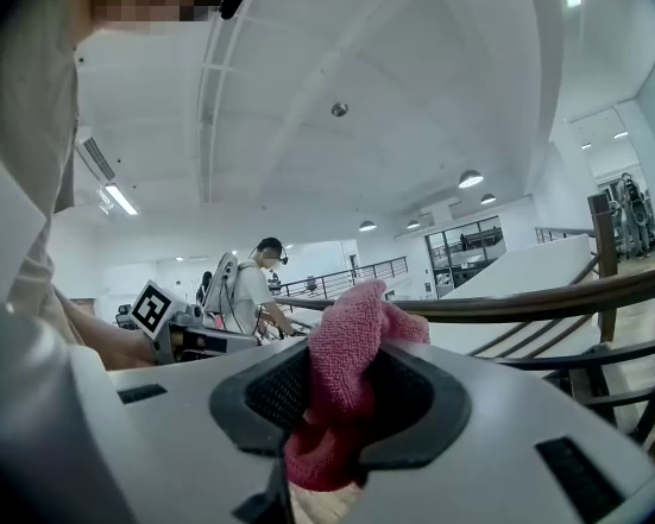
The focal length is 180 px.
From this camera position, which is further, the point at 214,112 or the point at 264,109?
the point at 264,109

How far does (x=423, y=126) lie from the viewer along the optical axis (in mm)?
2922

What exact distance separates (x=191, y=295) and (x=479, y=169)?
482.19 inches

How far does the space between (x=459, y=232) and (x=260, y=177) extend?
317.20 inches

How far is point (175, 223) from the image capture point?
12.691ft

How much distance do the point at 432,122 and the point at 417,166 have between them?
1630 millimetres

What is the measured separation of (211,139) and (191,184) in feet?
5.27

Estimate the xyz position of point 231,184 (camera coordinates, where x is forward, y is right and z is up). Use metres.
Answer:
(3.817, -2.320, 1.801)

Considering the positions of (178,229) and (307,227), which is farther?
(307,227)

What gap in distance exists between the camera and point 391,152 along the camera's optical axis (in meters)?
3.76

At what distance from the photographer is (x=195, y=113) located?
5.772 feet

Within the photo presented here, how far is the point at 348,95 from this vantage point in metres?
2.24

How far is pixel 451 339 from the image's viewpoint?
6.245 ft

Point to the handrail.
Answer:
(558,297)

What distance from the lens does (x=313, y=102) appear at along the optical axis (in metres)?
2.25

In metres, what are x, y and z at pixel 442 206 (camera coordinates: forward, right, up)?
(5.630, 4.197, 1.999)

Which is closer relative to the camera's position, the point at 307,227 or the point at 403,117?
the point at 403,117

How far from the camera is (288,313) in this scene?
5422 millimetres
